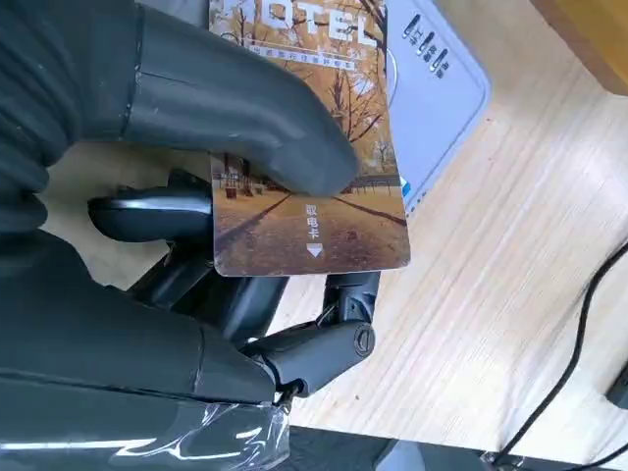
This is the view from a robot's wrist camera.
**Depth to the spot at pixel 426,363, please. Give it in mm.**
That's 244 millimetres.

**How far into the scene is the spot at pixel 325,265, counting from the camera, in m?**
Approximately 0.114 metres.

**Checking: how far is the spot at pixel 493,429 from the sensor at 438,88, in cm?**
Straight line: 25.7 centimetres.

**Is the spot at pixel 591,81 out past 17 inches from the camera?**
Nope.

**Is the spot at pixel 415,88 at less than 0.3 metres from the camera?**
Yep.

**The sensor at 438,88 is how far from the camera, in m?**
Roughly 0.159 metres.

